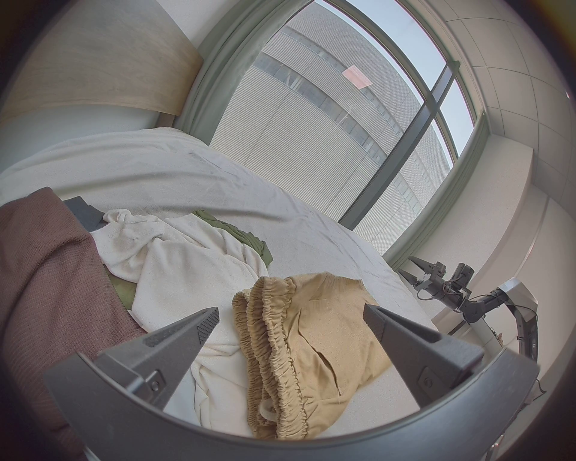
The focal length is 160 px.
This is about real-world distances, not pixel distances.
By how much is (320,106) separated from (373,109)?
0.490 metres

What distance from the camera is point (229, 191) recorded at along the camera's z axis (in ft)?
1.558

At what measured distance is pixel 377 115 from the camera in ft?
3.357

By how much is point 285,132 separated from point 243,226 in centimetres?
95.2

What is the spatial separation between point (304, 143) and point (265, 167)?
35.1 cm

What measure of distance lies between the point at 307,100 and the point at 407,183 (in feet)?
3.988

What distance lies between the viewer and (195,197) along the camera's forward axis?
1.078 feet

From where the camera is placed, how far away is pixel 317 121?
1004 millimetres

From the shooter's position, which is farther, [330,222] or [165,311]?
[330,222]

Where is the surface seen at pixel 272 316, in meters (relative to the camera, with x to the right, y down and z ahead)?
(-0.011, 0.066, 0.109)

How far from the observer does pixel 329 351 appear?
0.154 metres

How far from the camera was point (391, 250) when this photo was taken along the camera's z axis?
157.4 centimetres

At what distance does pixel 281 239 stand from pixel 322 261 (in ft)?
0.498

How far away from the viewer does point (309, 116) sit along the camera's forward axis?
0.979m

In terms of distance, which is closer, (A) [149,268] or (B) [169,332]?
(B) [169,332]

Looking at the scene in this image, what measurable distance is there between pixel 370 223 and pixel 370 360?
4.781ft

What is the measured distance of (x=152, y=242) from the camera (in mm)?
150

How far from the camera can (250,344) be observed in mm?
119

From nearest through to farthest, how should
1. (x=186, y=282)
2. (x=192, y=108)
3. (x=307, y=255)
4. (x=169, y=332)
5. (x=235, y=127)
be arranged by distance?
(x=169, y=332), (x=186, y=282), (x=307, y=255), (x=192, y=108), (x=235, y=127)

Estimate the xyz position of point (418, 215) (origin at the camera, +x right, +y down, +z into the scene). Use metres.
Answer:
(1.531, -0.178, 1.482)

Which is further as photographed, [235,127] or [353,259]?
[235,127]

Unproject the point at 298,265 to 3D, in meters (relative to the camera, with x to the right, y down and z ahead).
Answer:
(0.026, 0.086, 0.377)

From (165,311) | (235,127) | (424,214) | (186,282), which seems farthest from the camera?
(424,214)
